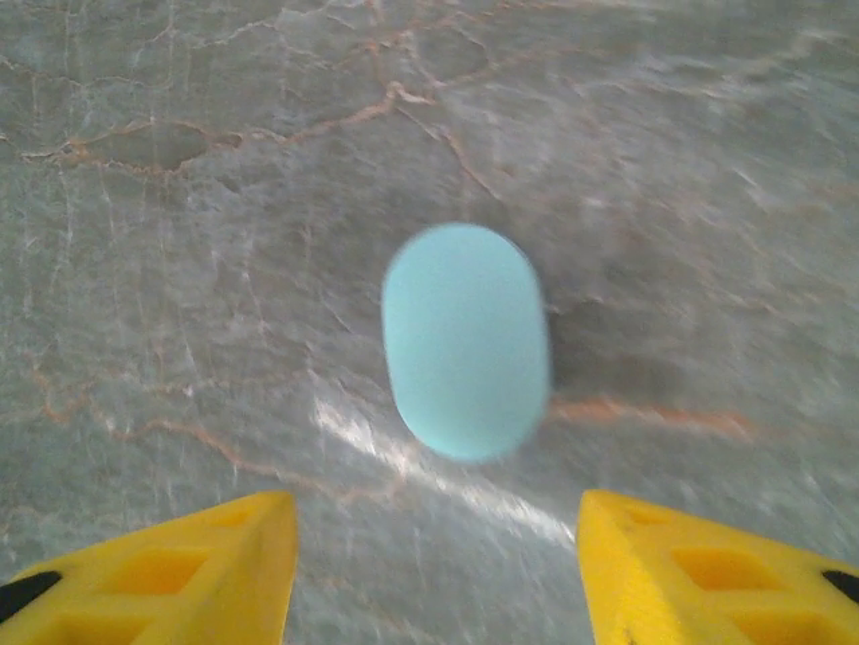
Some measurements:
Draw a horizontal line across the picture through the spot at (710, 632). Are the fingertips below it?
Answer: No.
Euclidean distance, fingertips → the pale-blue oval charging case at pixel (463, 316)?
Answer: The fingertips are 5.1 centimetres from the pale-blue oval charging case at pixel (463, 316).
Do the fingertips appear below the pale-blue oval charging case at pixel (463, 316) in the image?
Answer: Yes.
